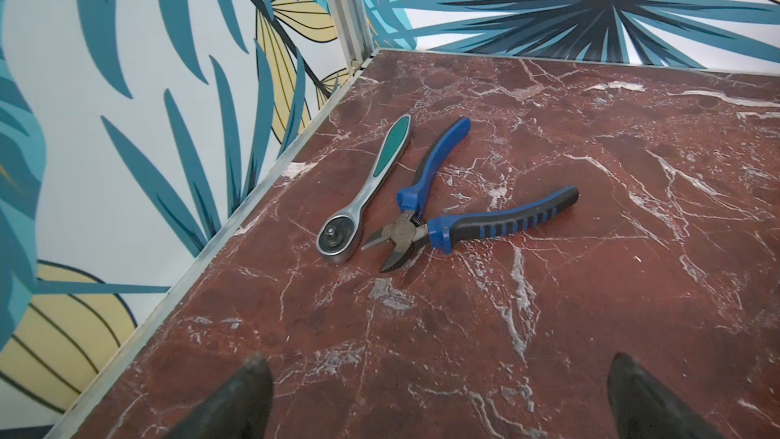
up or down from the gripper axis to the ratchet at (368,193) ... down
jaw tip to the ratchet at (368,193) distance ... 0.186 m
